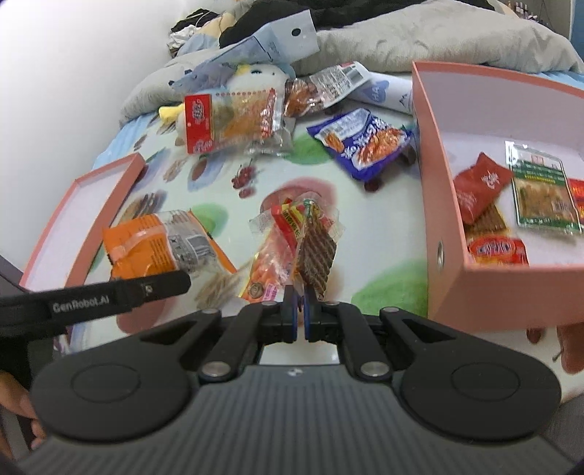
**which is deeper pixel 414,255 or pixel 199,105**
Pixel 199,105.

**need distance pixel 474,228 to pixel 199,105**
~44 cm.

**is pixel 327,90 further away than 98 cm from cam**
No.

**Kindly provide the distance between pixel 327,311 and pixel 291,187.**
~28 cm.

